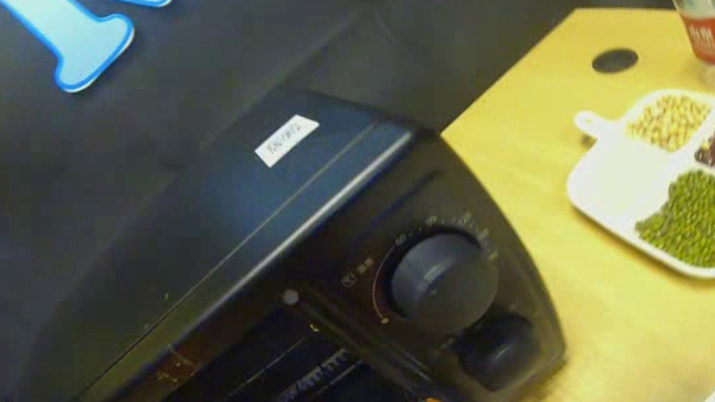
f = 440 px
Any idea how far the point at <93, 210> is from the point at <134, 277> in cm? Digits only.

27.5

Distance of the point at <110, 361> from the lens in cm? Digits only.

14.4

What's the distance from my viewpoint to the point at <93, 210> in cm? Digits only.

40.3

